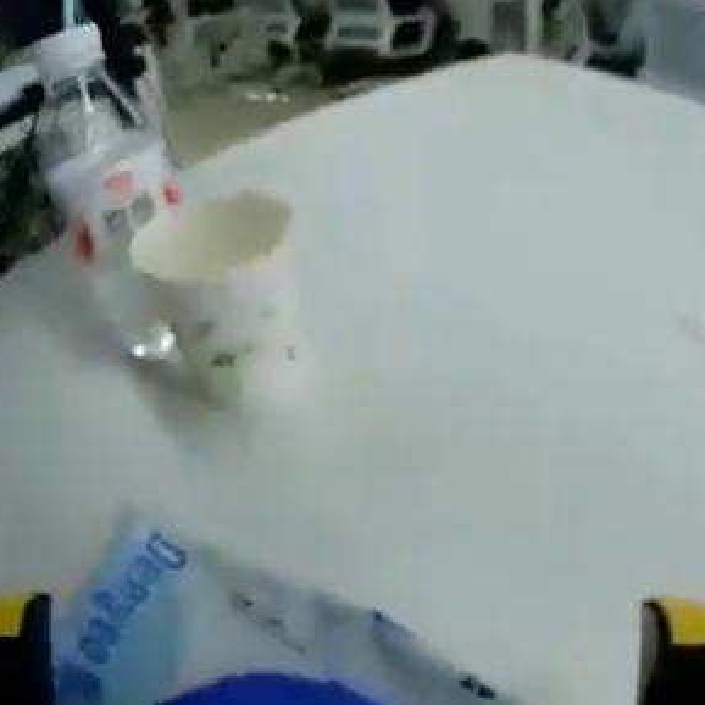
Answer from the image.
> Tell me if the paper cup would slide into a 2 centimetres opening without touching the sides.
No.
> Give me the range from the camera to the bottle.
19.5 centimetres.
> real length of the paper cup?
9.3 centimetres.
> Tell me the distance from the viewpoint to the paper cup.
22.2 centimetres.
